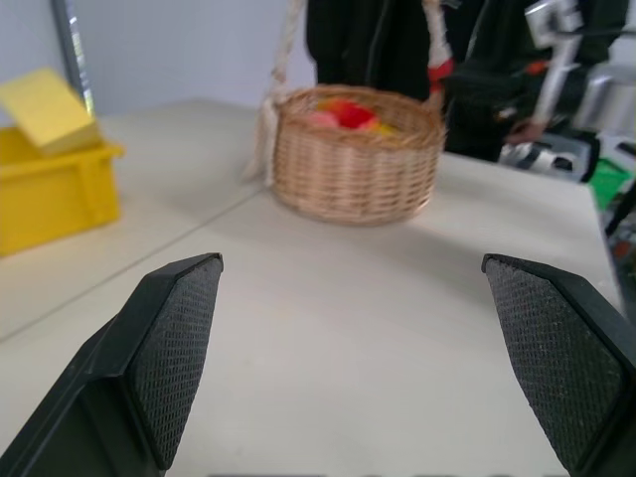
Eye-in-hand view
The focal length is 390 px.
the spot at pixel x=300, y=107 camera distance: 0.473 m.
camera range to the spot at pixel x=187, y=391: 0.077 m.
farther of the spot at pixel x=107, y=169 and the spot at pixel x=607, y=372: The spot at pixel x=107, y=169.
the spot at pixel x=196, y=358 range from camera: 0.083 m.
the spot at pixel x=185, y=339 depth from viewpoint: 0.077 m.
the spot at pixel x=563, y=350 camera distance: 0.071 m.
